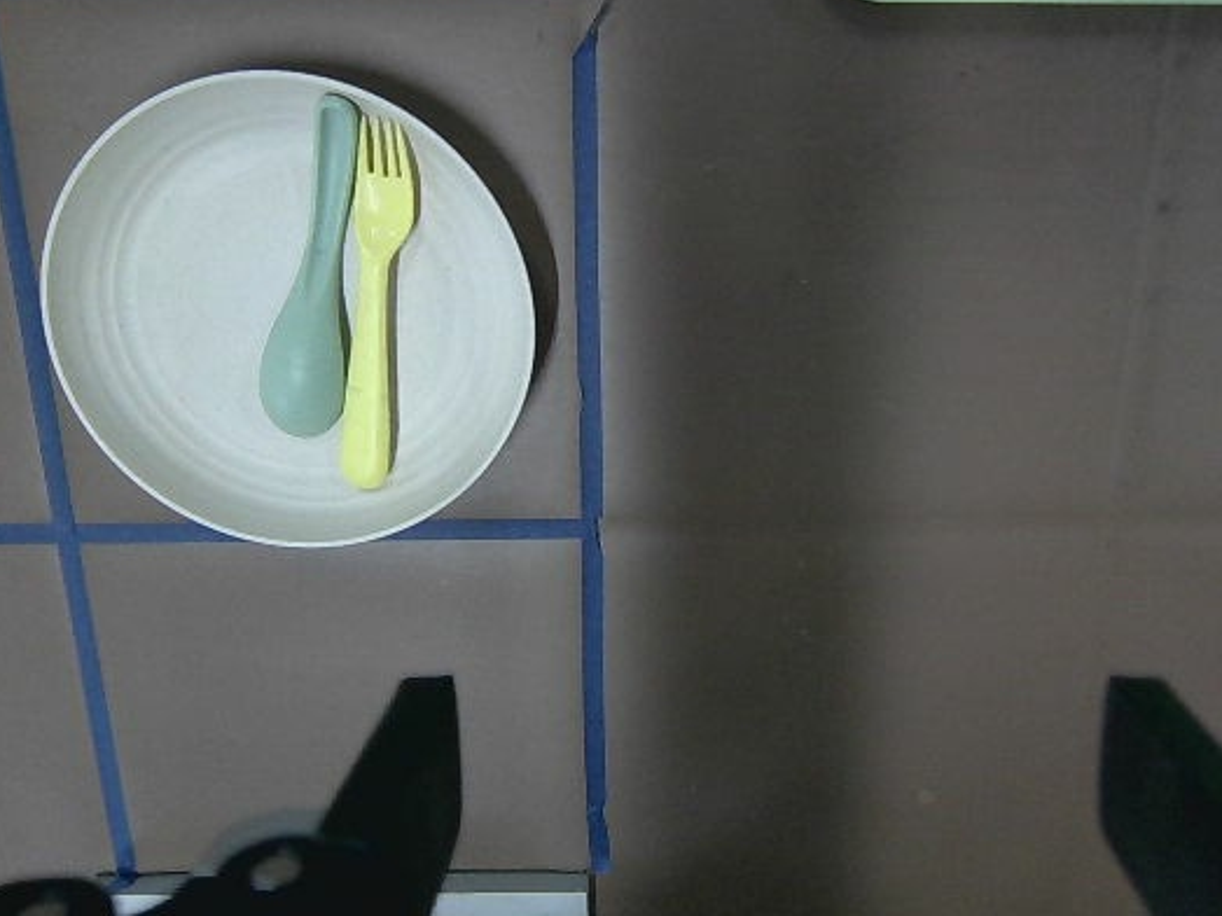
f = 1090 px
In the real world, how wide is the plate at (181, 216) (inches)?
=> roughly 8.1 in
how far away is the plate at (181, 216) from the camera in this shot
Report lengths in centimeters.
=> roughly 46.3 cm
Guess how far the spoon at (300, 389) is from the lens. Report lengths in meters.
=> roughly 0.472 m
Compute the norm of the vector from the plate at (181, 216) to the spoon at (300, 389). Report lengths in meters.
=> roughly 0.088 m
